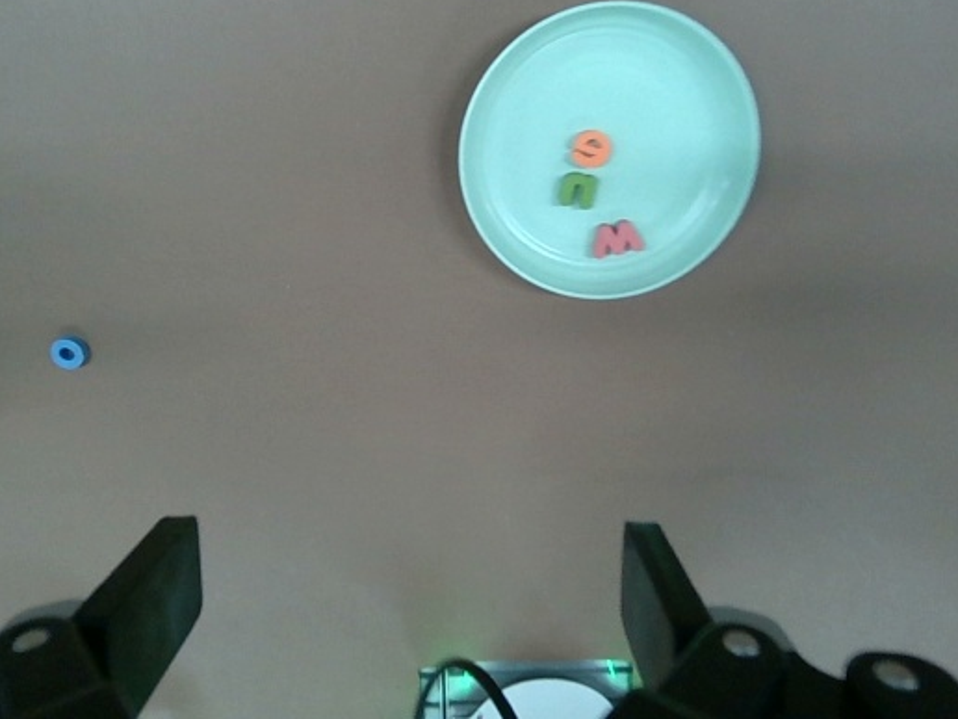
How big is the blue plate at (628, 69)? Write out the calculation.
Actual size ~ 19.8 cm
Edges: (459, 150), (758, 150)
Size in the image = 758 - 459 = 299 px
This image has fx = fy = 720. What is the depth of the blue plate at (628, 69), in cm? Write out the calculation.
Depth = focal length * actual size / size in the image = 720 * 19.8 / 299 = 47.7 cm
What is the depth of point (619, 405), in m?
0.564
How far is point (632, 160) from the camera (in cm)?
49.5
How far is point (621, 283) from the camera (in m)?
0.511
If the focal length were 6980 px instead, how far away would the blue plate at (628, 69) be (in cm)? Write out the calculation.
Depth = focal length * actual size / size in the image = 6980 * 19.8 / 299 = 462.2 cm
